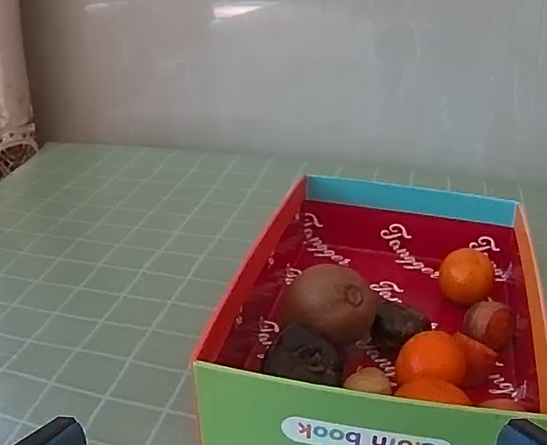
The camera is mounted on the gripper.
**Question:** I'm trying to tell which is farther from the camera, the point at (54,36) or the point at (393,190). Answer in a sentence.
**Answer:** The more distant is the point at (54,36).

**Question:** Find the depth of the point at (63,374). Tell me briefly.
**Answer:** Looks like 0.339 metres.

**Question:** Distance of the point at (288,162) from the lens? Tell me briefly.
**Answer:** Close to 0.643 metres.

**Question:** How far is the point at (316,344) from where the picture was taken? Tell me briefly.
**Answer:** Approximately 0.319 metres.

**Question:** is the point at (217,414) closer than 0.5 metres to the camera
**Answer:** yes

